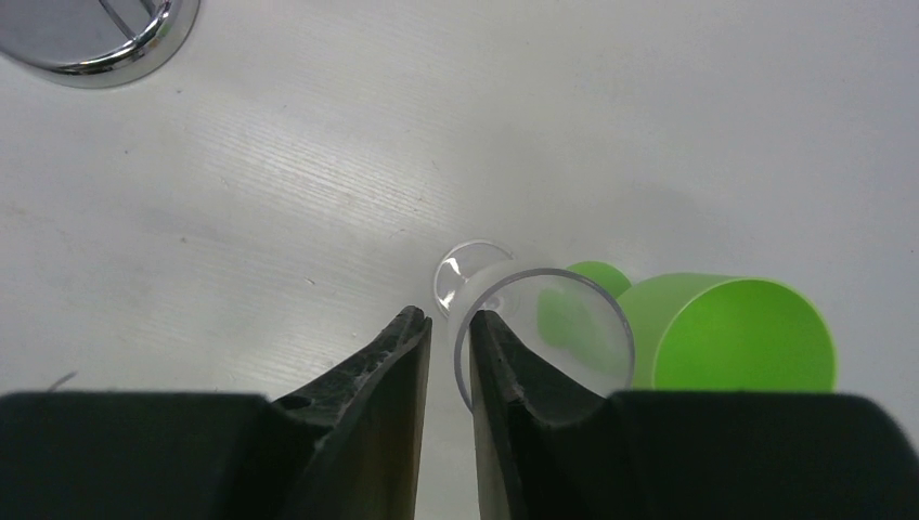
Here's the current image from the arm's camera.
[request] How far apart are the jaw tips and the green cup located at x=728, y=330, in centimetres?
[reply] about 17.4 centimetres
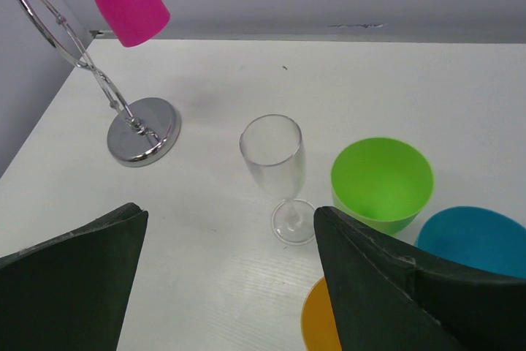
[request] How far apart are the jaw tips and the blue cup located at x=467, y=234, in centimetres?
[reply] about 23.8 centimetres
